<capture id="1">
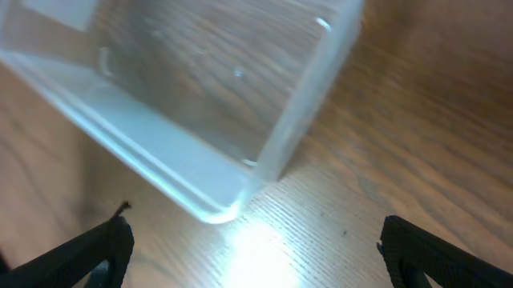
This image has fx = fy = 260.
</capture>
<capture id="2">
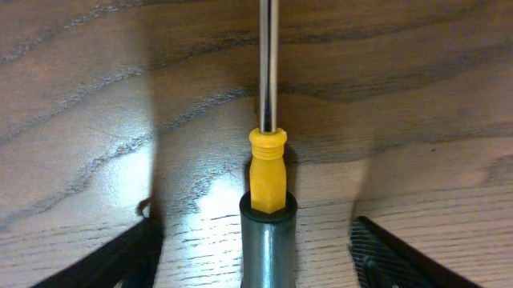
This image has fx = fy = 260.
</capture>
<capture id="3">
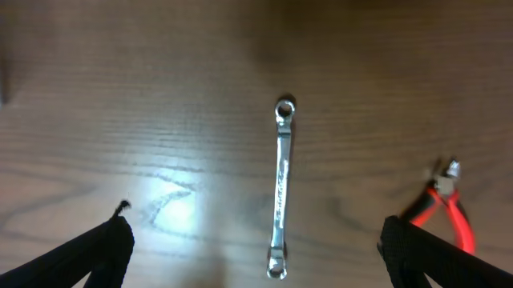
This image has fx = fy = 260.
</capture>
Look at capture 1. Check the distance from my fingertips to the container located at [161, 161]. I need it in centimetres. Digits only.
11.9

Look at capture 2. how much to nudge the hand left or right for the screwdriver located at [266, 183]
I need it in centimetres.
right: 0.4

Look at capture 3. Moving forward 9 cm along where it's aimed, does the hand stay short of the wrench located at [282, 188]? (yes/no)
Yes.

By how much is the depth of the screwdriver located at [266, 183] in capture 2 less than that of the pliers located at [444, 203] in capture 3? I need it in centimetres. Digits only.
15.5

